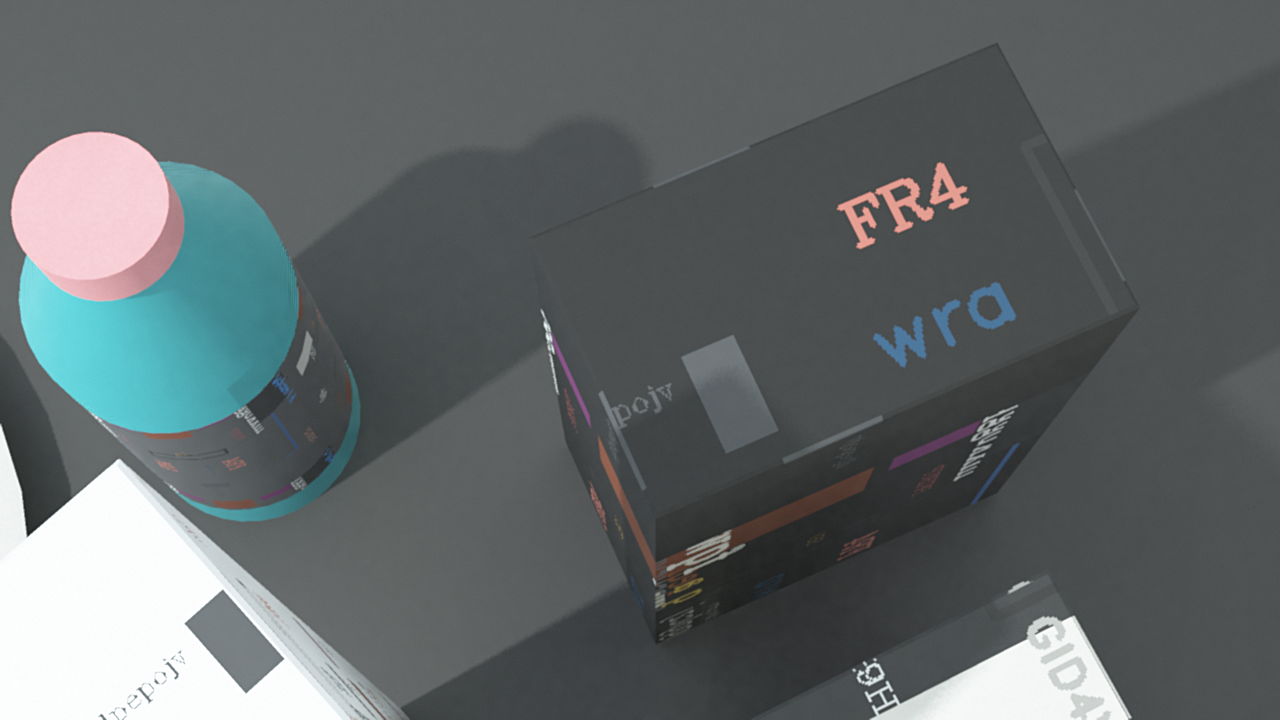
The z-distance from the camera to the bottle near (182, 326) is 40.3 centimetres.
Of the box near (823, 337) and the spot at pixel (246, 702), the one sitting further away is the box near (823, 337).
Measured point to point, the spot at pixel (650, 566) and the box near (823, 337) are 7.7 centimetres apart.
The depth gap between the spot at pixel (226, 562) and the farther spot at pixel (782, 684) is 23.2 centimetres.
Taking the spot at pixel (287, 667) as the reference, the spot at pixel (717, 290) is farther away by 13.5 centimetres.
distance from the spot at pixel (717, 290) to the spot at pixel (782, 684) is roughly 17.3 centimetres
The spot at pixel (650, 566) sits 41.9 centimetres from the camera.
The photo places the spot at pixel (774, 514) at a depth of 40.9 centimetres.
